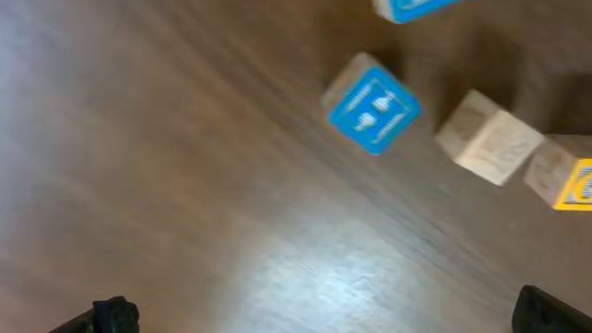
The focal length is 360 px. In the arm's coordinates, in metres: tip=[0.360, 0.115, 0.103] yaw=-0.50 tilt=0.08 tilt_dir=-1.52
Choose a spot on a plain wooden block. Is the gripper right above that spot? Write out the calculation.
Plain wooden block: pixel (488, 138)
Where the gripper would land: (304, 145)
Gap right in the image ≈ 0.083 m
Gap up in the image ≈ 0.017 m
Image right, in the arm's axes = (cos(yaw), sin(yaw)) = (cos(-0.50), sin(-0.50)) = (0.878, -0.479)
Image up, in the arm's axes = (-sin(yaw), cos(yaw)) = (0.479, 0.878)
Move = gap right × image right + gap up × image up = 0.083 × (0.878, -0.479) + 0.017 × (0.479, 0.878) = (0.081, -0.025) m
Goal = tip + move = (0.360, 0.115) + (0.081, -0.025) = (0.441, 0.090) m
Distance to move = √(0.081² + (-0.025)²) = 0.085 m
Lined up (within 0.02 m)? 0.085 ≥ 0.02, so no
